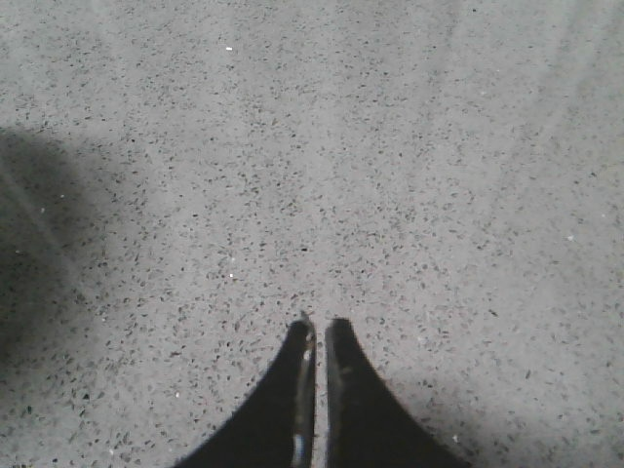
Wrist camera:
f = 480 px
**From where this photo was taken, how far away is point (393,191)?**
0.261 m

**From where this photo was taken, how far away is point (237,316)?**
0.213 m

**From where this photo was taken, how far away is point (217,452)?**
0.066 m

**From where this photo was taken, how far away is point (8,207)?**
0.252 m

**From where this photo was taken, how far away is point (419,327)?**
0.210 m

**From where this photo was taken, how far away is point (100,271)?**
0.228 m

